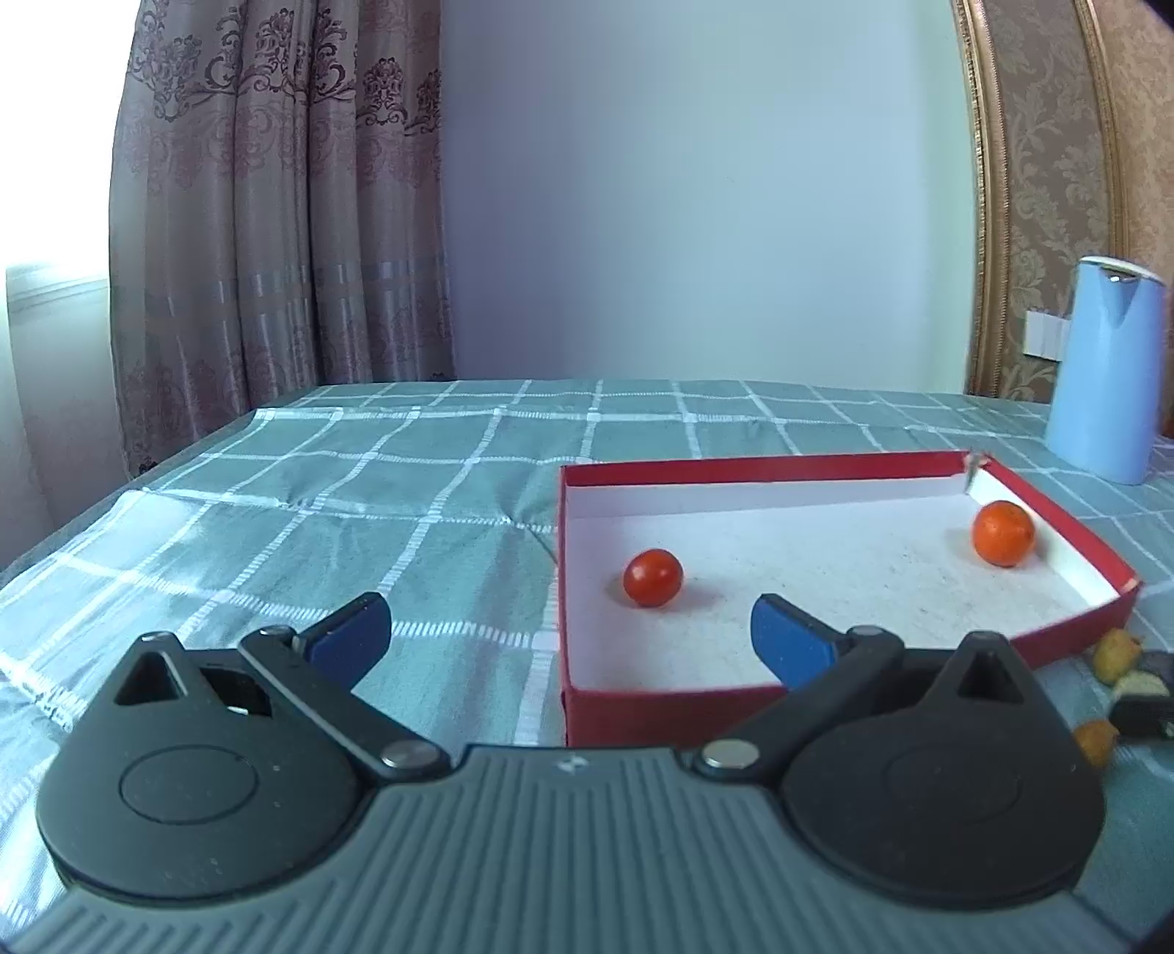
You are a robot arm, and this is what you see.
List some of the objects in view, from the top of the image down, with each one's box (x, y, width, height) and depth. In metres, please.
1. patterned curtain: [110, 0, 343, 473]; 0.759 m
2. red and white box: [558, 451, 582, 296]; 0.300 m
3. orange fruit: [971, 500, 64, 68]; 0.250 m
4. red tomato: [623, 548, 61, 60]; 0.249 m

